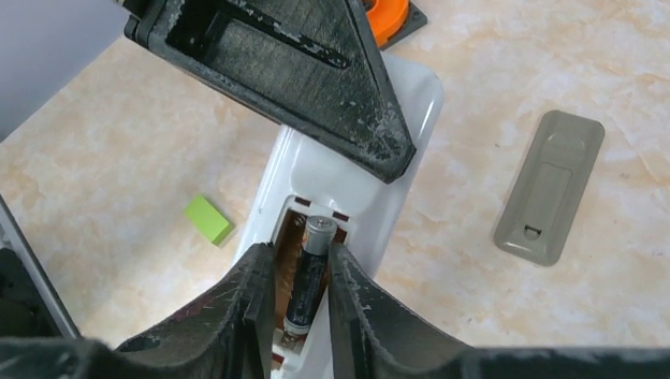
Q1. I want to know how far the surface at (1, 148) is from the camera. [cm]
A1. It's roughly 55 centimeters from the lens.

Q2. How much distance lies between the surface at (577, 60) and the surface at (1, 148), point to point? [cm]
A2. About 65 centimeters.

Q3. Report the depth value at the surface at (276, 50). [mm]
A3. About 139 millimeters.

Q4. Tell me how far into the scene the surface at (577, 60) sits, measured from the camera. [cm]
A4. It's roughly 44 centimeters from the lens.

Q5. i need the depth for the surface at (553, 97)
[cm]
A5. Roughly 43 centimeters from the viewpoint.

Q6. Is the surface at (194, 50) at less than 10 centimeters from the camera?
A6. No

